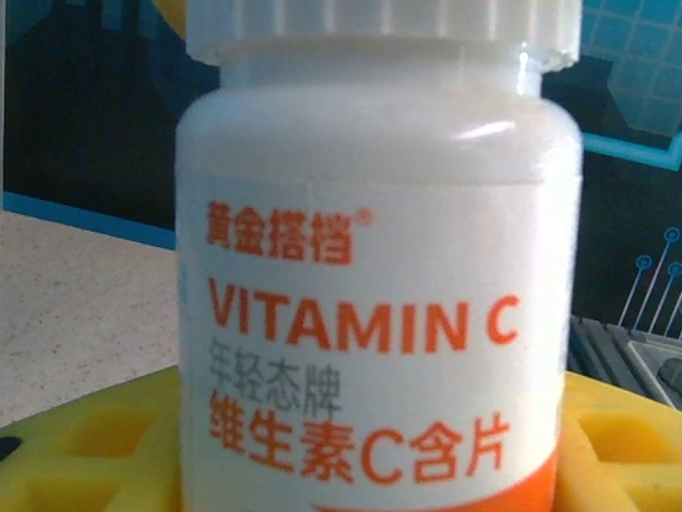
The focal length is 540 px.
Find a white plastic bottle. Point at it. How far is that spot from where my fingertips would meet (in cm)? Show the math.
Where the fingertips would meet: pixel (363, 386), depth: about 9.3 cm
White plastic bottle: pixel (379, 168), depth: about 4.8 cm
Ahead = object depth - fingertip depth = 4.8 - 9.3 = -4.5 cm
Right of the fingertips: about 0.1 cm
Down from the fingertips: about -3.6 cm
Distance = sqrt(ahead^2 + right^2 + down^2) = sqrt((-4.5)^2 + 0.1^2 + (-3.6)^2) = 5.8 cm
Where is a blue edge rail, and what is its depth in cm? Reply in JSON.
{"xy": [668, 160], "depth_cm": 57.8}
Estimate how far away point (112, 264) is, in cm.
54.5
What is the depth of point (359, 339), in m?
0.048
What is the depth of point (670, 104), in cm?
56.3
